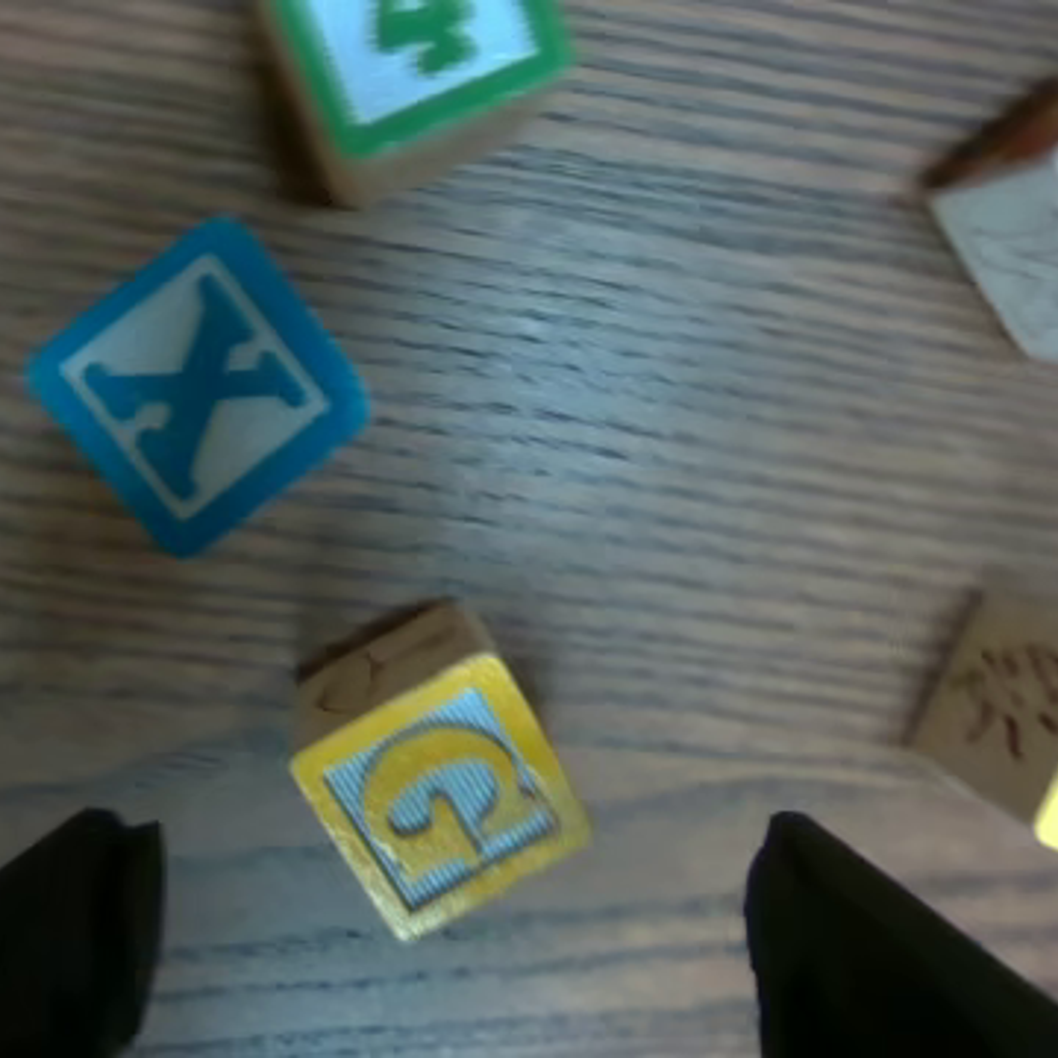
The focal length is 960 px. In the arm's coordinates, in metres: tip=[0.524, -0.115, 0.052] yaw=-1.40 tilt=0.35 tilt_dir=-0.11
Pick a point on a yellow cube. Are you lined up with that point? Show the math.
Yellow cube: pixel (427, 768)
Going straight down, the gripper lands at: (393, 776)
Gap right in the picture ≈ 0.004 m
Gap up in the picture ≈ 0.001 m
Picture right, in the arm's axes = (cos(yaw), sin(yaw)) = (cos(-1.40), sin(-1.40)) = (0.170, -0.985)
Picture up, in the arm's axes = (-sin(yaw), cos(yaw)) = (0.985, 0.170)
Move = gap right × picture right + gap up × picture up = 0.004 × (0.170, -0.985) + 0.001 × (0.985, 0.170) = (0.002, -0.004) m
Target = tip + move = (0.524, -0.115) + (0.002, -0.004) = (0.526, -0.119) m
Length of the move = √(0.002² + (-0.004)²) = 0.004 m
Lined up (within 0.02 m)? 0.004 < 0.02, so yes
